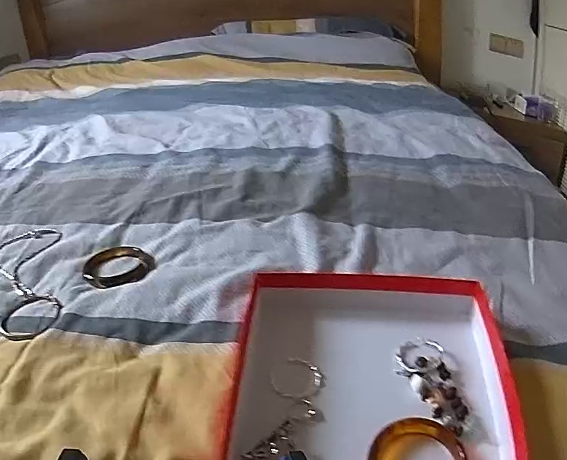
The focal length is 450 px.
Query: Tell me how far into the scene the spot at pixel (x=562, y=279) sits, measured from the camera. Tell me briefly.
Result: The camera sees the spot at pixel (x=562, y=279) at a depth of 17.6 inches.
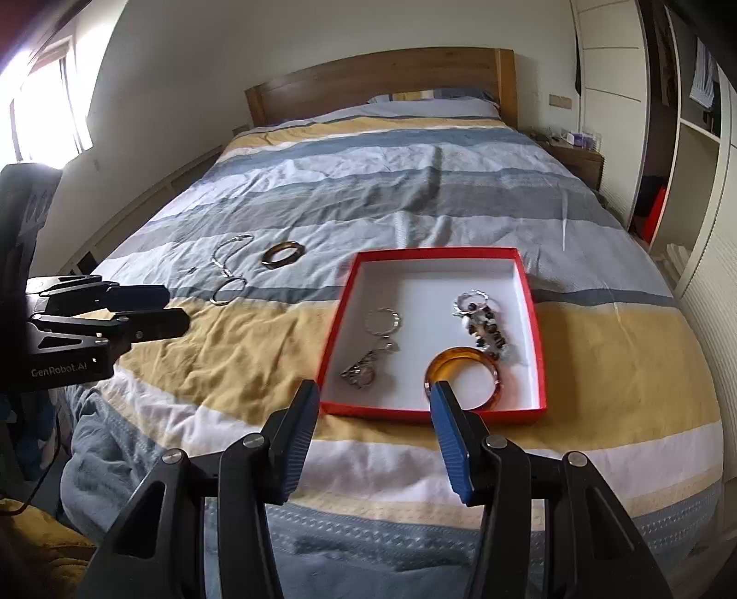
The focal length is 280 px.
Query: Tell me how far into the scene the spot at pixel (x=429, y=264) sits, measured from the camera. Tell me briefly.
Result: The camera sees the spot at pixel (x=429, y=264) at a depth of 13.9 inches.
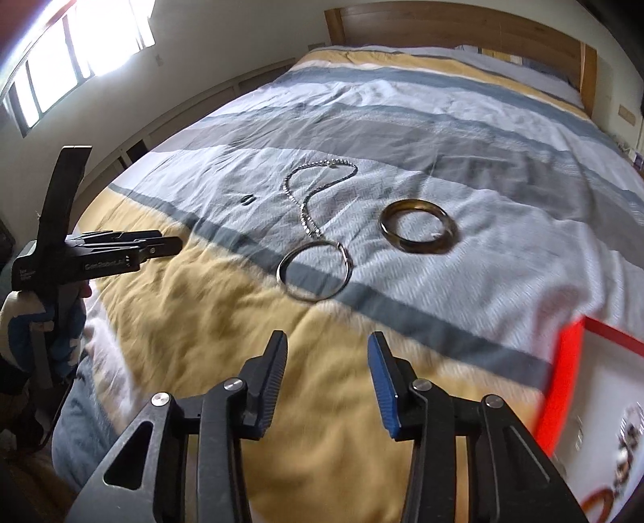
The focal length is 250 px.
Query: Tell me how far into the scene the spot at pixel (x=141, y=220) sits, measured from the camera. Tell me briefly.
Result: The camera sees the spot at pixel (x=141, y=220) at a depth of 13.9 inches.
